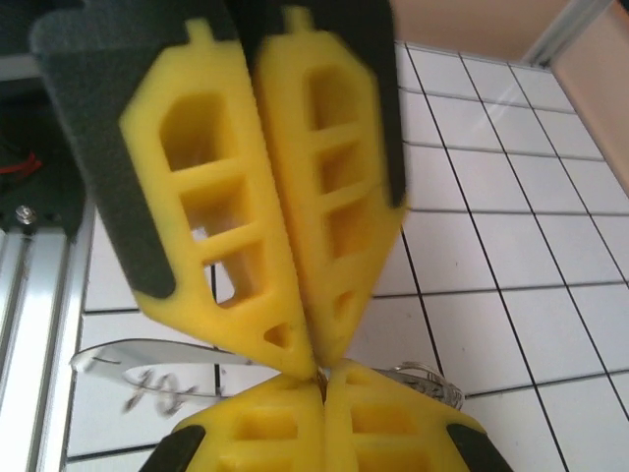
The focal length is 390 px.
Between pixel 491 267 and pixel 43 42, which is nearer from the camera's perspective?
pixel 43 42

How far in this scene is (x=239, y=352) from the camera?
0.067 m

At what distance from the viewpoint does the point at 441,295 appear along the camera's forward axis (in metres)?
0.396

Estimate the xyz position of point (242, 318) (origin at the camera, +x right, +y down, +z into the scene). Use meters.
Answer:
(-0.012, 0.013, 0.065)

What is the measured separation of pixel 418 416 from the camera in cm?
6.5

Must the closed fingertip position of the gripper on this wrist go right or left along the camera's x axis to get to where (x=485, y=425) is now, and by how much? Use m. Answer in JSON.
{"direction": "right", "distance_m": 0.150}

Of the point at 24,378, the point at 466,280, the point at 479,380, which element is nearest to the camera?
the point at 24,378

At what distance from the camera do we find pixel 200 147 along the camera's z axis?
0.068 meters

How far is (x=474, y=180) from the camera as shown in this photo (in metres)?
0.493

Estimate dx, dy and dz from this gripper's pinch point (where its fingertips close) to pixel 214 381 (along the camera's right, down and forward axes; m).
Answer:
(-0.079, 0.075, 0.207)

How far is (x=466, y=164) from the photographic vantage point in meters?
0.504

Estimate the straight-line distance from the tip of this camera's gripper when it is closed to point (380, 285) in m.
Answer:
0.295

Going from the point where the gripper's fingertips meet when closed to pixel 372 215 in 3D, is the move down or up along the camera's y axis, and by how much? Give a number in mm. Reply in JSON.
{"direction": "up", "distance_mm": 39}

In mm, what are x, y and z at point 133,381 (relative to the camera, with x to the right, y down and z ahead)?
(-134, 104, 284)

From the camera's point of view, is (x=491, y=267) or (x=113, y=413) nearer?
(x=113, y=413)

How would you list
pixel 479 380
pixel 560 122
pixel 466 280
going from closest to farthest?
pixel 479 380, pixel 466 280, pixel 560 122

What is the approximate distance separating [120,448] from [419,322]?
26.7cm

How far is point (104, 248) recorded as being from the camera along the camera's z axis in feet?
1.059

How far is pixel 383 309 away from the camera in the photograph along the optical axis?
1.215ft

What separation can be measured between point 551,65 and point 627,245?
407 mm

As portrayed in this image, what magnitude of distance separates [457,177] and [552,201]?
147 mm

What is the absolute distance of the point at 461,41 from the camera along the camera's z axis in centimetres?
68.5

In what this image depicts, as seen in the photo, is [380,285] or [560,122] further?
[560,122]

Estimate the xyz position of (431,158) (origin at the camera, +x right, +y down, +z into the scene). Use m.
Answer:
(0.149, -0.103, 0.490)

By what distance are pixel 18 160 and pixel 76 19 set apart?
360 mm

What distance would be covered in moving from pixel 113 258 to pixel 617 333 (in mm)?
534
